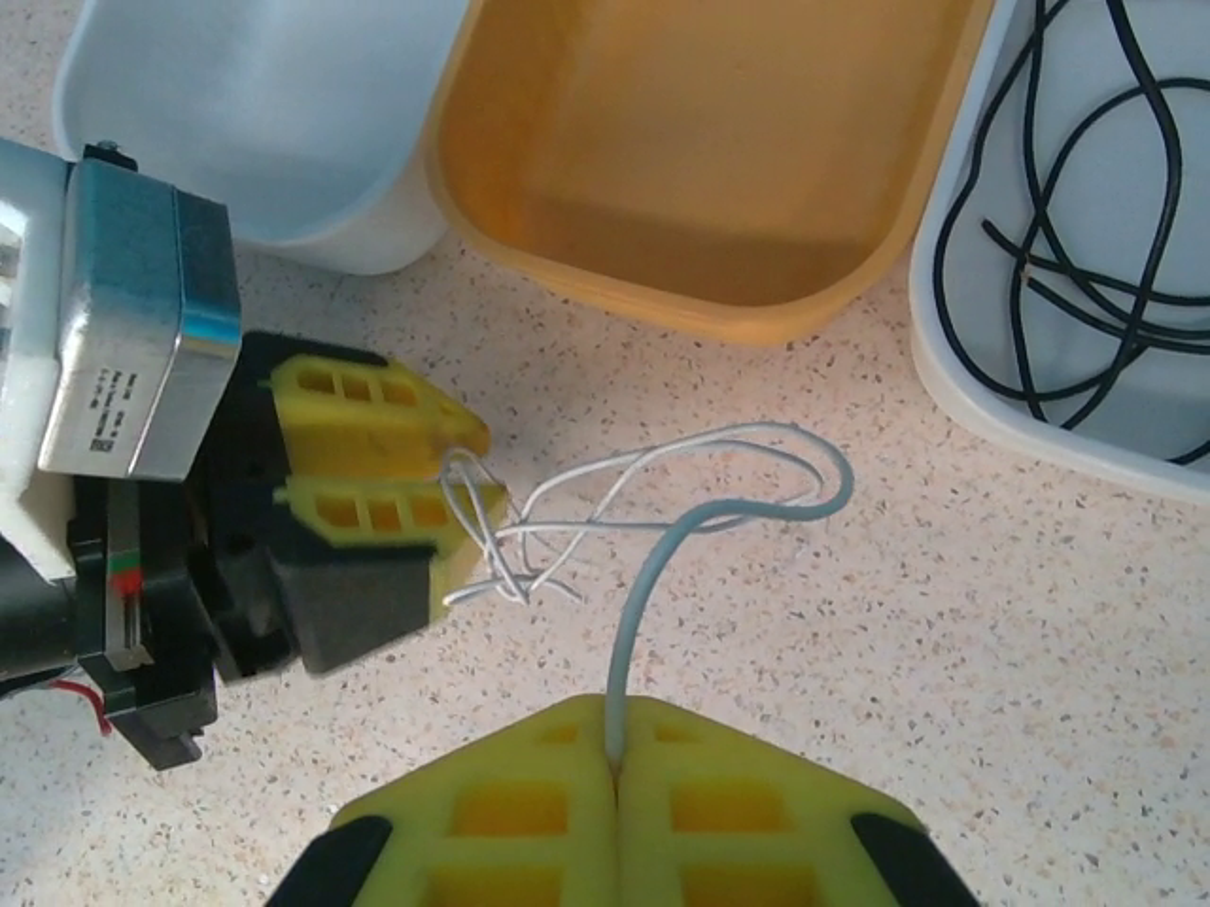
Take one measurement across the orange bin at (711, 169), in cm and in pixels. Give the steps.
Actual size ≈ 15.8 cm
Edges: (430, 171), (934, 171)
Size in pixels = 934 - 430 = 504 px
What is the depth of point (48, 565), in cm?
15.2
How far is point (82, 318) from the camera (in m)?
0.113
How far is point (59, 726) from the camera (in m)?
0.321
